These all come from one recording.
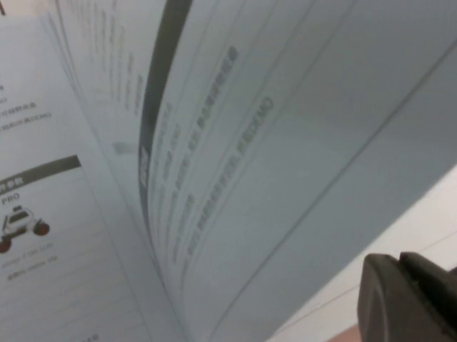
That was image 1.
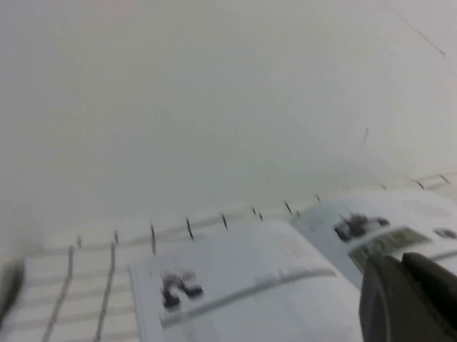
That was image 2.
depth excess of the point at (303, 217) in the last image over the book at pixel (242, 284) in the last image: 13 cm
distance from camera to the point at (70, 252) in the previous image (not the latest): 24 cm
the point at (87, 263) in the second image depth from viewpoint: 53 cm
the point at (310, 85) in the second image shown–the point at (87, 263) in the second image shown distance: 36 cm
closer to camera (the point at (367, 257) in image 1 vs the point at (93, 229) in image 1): the point at (367, 257) in image 1
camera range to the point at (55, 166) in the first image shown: 27 cm
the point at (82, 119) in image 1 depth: 30 cm
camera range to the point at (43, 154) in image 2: 52 cm
